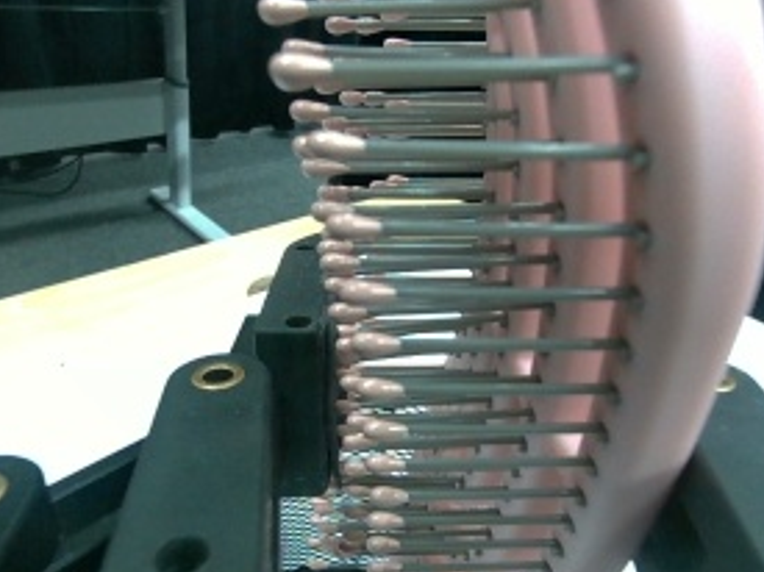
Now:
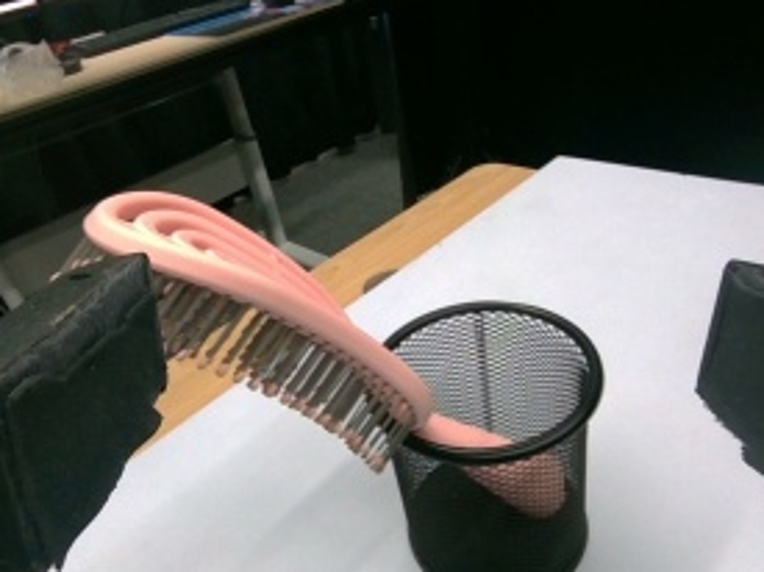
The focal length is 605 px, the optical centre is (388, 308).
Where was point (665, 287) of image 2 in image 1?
hidden
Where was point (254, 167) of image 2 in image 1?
[177, 117]
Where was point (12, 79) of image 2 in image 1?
out of view
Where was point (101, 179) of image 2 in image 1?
out of view
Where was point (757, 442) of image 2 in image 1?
on the gripper
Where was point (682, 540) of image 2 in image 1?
out of view
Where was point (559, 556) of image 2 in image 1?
out of view
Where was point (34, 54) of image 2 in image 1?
out of view
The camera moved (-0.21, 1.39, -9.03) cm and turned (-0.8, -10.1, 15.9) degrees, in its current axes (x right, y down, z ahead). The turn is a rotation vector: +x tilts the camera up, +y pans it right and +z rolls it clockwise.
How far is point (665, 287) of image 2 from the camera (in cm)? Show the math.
Same point in image 1: hidden, so can't triangulate
Depth ≈ 41.5 cm
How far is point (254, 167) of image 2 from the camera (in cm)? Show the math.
Same point in image 1: (177, 117)
Lens distortion: small
Without the rotation = (177, 117) rotated by (0.8, 10.1, -15.9) degrees = (247, 166)
Parallax in x = 247 - 254 = -7 px, too small to triangulate
Depth ≈ 178.6 cm
